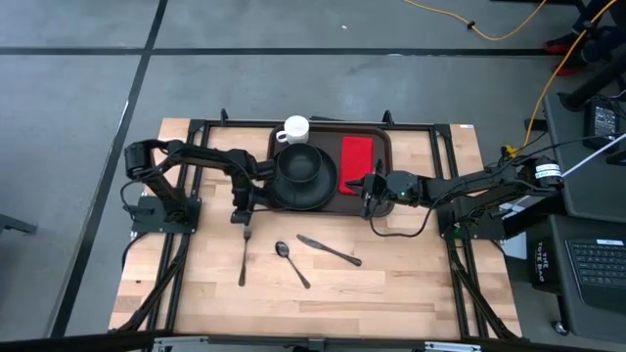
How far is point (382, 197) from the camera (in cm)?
87.2
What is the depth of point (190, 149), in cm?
73.8
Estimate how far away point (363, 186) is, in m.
0.842
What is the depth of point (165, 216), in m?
0.953
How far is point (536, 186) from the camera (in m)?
0.694
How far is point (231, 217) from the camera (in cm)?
89.7
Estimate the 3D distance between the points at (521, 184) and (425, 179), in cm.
21.8
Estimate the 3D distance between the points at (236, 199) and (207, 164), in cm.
20.0
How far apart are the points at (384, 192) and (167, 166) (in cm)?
55.5
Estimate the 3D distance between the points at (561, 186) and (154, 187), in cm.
95.5
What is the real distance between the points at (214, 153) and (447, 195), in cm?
60.1
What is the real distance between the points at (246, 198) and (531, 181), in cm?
73.8
